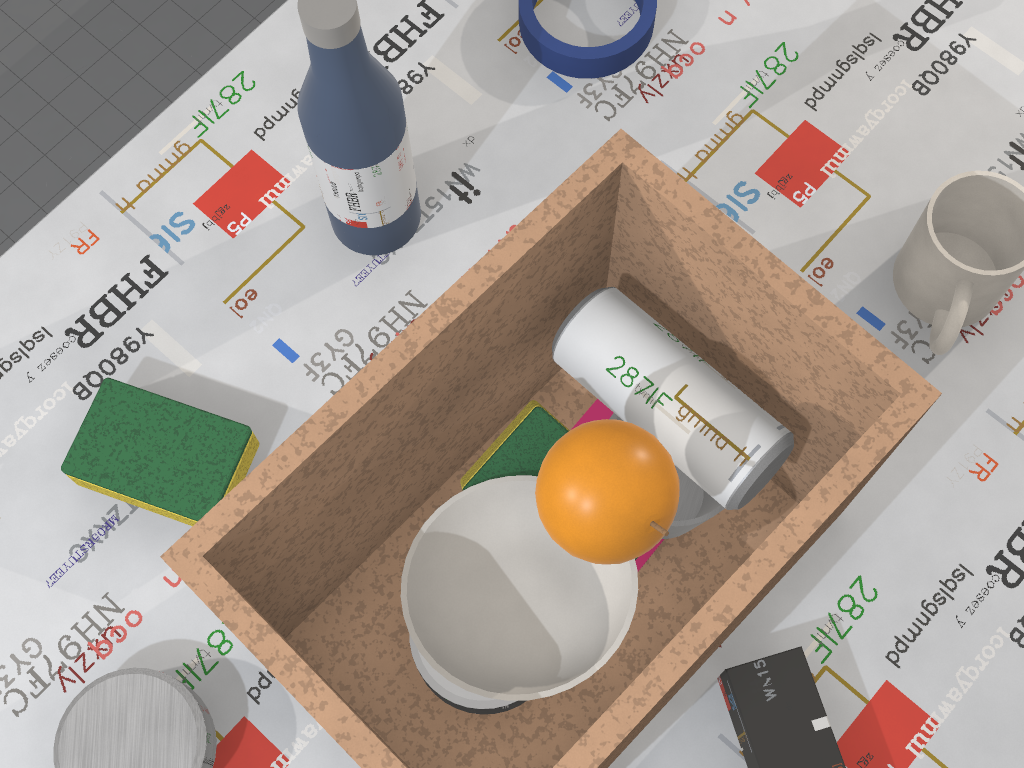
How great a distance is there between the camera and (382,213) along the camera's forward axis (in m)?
0.846

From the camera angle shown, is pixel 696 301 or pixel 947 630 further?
pixel 947 630

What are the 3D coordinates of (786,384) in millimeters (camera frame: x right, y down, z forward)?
(144, 0, 717)

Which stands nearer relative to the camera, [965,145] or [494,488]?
[494,488]

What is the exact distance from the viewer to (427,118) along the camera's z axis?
933mm

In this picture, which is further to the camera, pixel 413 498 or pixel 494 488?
pixel 413 498

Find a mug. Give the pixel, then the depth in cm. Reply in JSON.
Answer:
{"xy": [973, 237], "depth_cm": 88.8}

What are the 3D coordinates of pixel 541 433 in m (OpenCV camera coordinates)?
(0.015, 0.025, 0.705)

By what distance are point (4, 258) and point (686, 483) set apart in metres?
0.467

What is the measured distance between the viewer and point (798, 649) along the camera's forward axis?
770 millimetres

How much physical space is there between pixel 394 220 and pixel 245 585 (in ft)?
0.911

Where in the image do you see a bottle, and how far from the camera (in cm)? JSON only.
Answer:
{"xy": [356, 132], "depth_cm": 76.0}

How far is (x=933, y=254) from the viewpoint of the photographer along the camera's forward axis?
0.813 metres

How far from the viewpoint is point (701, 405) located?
0.711 metres

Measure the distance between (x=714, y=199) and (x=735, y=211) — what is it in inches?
0.63

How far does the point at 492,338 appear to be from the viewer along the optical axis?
27.92 inches

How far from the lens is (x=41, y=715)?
0.799m

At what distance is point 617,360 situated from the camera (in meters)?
0.726

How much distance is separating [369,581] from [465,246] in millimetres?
229
